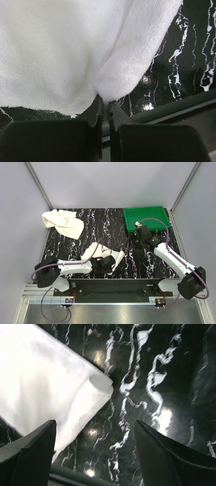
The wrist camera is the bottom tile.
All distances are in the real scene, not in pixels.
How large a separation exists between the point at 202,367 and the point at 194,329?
0.050 metres

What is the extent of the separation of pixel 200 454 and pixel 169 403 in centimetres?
20.2

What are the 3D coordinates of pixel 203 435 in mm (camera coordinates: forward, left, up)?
(278, -135, -43)

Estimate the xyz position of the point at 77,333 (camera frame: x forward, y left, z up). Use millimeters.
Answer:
(293, 48, 112)

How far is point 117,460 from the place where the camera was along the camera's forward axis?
0.333 meters

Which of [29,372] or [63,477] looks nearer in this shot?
[29,372]

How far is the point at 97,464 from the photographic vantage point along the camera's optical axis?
13.73 inches

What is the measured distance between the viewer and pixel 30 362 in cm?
31.4

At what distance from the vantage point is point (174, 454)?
84 millimetres

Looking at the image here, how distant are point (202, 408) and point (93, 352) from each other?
0.178 meters

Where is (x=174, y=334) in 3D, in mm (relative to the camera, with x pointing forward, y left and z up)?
(253, -88, 93)

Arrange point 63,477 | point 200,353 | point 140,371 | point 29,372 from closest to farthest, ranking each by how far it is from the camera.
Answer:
1. point 200,353
2. point 140,371
3. point 29,372
4. point 63,477

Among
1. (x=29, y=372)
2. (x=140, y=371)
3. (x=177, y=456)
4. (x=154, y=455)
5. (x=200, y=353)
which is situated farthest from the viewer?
(x=29, y=372)

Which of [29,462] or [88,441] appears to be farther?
[88,441]

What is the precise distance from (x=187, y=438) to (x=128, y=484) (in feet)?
0.435

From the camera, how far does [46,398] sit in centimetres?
32.8

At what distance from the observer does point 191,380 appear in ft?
0.863

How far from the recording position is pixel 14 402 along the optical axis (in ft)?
1.139

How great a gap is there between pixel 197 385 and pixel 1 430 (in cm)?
38.9

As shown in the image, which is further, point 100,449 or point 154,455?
point 100,449

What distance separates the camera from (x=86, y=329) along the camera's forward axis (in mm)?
286

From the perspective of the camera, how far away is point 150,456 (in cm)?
11.0

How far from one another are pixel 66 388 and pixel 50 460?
0.198m
